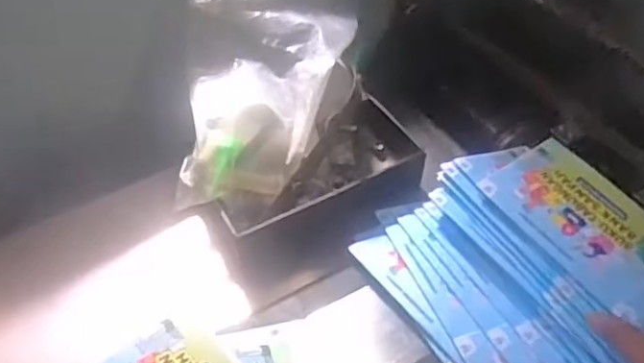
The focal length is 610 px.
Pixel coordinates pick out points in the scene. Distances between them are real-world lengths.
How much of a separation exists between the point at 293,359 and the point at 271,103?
0.25 m

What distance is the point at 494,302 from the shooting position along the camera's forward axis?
1.903ft

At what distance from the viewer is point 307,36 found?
65.9cm

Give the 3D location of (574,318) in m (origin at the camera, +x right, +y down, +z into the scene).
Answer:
(0.211, 0.114, 0.546)

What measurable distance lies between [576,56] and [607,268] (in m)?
0.26

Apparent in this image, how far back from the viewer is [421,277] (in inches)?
23.58

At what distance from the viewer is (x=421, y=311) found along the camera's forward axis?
578mm

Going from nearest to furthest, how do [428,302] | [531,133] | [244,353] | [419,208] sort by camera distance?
[244,353] → [428,302] → [419,208] → [531,133]

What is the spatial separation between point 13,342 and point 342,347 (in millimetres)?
512

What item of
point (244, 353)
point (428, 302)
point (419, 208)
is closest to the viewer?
point (244, 353)

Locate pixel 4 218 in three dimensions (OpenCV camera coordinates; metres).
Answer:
(-0.461, 0.054, 0.854)

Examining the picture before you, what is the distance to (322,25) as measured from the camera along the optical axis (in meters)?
0.69

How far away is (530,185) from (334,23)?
0.897 feet

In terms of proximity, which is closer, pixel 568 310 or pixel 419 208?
pixel 568 310

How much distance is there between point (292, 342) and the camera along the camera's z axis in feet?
1.84

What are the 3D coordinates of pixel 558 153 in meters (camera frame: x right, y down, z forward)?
(0.232, -0.029, 0.627)

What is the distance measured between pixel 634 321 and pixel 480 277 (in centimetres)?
12.7

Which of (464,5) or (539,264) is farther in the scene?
(464,5)

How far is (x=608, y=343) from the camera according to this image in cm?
52.9

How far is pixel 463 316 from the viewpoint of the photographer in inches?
22.57

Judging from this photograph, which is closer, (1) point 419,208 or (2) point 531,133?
(1) point 419,208

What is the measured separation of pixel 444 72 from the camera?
2.536 feet

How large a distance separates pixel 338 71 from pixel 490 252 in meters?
0.25
